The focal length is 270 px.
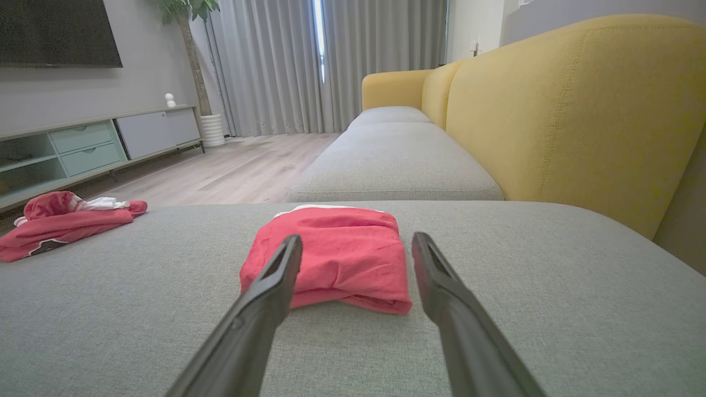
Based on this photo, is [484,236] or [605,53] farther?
[605,53]

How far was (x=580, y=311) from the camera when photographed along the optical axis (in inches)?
9.39

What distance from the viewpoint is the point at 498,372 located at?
5.4 centimetres

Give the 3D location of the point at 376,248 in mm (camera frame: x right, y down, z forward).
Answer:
(22, 26, 251)

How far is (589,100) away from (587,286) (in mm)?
416

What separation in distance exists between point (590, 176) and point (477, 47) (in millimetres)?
1895

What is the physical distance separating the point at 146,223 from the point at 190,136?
2787mm

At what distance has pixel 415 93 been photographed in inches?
102.66

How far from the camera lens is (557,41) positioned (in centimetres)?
53.3

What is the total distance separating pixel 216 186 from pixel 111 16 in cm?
192.2

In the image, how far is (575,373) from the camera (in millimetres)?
190

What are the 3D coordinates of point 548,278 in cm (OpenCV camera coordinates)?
(20.3, 6.0, 27.9)

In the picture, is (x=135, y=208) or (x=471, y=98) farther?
(x=471, y=98)

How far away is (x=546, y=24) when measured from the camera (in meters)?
1.076

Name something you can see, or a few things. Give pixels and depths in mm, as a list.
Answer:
- folded garment (342,248): 253 mm

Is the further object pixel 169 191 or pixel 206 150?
pixel 206 150

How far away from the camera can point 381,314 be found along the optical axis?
24.7 cm

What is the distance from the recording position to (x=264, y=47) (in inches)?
135.28
